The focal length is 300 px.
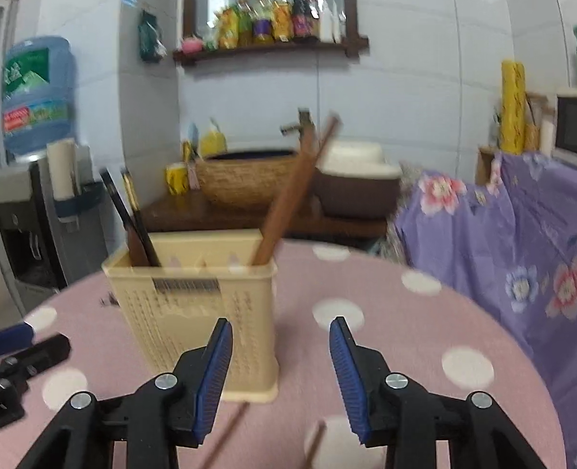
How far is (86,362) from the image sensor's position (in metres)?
0.290

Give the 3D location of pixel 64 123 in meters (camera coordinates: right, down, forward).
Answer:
(-0.736, -0.380, 0.718)

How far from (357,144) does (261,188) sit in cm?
28.4

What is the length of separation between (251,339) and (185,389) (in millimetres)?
165

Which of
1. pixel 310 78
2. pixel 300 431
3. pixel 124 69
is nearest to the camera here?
pixel 300 431

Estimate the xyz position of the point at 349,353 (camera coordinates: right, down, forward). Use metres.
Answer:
(0.021, 0.041, 0.094)

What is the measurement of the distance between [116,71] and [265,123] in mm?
615

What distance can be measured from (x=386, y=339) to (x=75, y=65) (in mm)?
1201

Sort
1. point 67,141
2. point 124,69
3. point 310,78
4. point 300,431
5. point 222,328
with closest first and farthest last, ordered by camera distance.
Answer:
point 222,328 < point 300,431 < point 67,141 < point 124,69 < point 310,78

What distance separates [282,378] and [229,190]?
1.984ft

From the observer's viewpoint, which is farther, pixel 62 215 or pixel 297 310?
pixel 62 215

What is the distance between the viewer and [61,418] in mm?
47

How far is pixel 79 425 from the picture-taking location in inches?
1.86

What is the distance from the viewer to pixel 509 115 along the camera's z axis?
0.783 metres

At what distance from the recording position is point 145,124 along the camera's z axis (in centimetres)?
92.1

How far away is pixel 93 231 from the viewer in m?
0.890

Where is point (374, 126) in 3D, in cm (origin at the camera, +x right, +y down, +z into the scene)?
(34.0, -42.9, 108.2)

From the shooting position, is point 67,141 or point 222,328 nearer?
point 222,328

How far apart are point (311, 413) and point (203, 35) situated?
1346mm

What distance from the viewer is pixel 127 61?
753mm

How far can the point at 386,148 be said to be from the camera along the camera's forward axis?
1.109 metres

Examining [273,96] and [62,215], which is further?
[273,96]

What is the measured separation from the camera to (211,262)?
0.274 m
